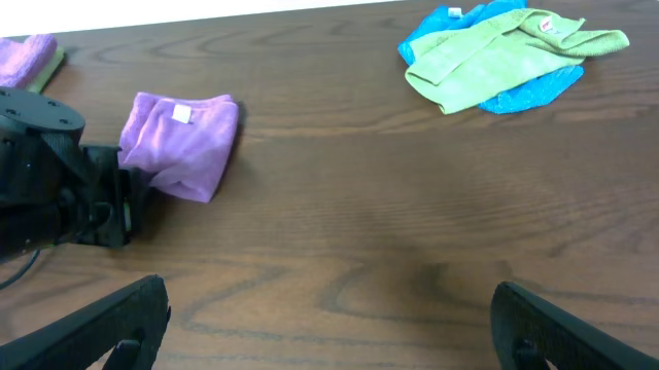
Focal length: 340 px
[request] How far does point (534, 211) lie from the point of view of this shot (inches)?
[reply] About 13.7 inches.
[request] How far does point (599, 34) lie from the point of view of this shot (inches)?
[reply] About 18.1 inches.
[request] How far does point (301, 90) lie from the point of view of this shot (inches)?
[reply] About 19.6 inches.
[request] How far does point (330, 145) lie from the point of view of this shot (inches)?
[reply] About 16.8 inches.
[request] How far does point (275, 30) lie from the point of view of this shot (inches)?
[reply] About 23.9 inches.
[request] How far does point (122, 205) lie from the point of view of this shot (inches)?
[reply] About 12.8 inches.
